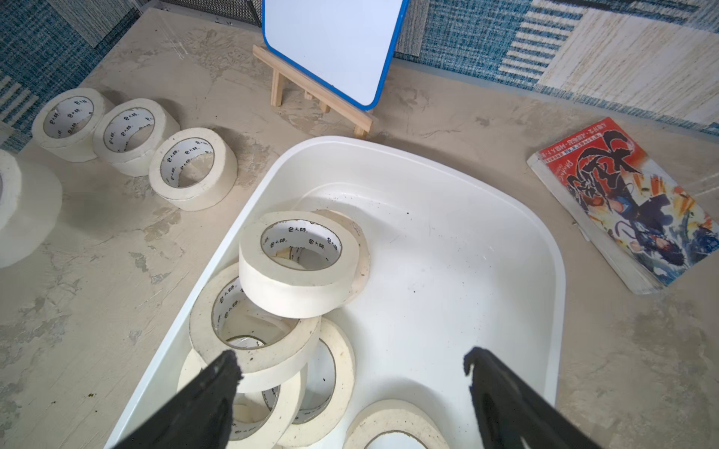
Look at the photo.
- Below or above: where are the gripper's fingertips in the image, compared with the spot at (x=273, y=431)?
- above
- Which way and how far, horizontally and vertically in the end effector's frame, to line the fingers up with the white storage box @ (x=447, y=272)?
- right 12.1 cm / down 11.9 cm
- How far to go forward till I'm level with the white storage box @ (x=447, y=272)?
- 21.3 cm
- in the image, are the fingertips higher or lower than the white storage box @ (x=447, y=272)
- lower
